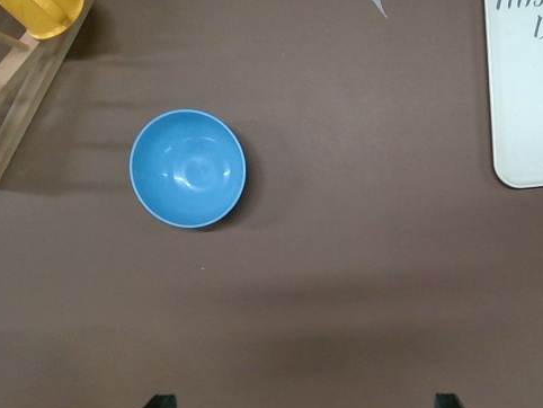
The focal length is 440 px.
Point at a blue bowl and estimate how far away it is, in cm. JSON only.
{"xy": [187, 166], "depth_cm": 53.7}
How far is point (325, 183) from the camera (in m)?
0.549
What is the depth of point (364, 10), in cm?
52.6
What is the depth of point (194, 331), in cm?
57.1
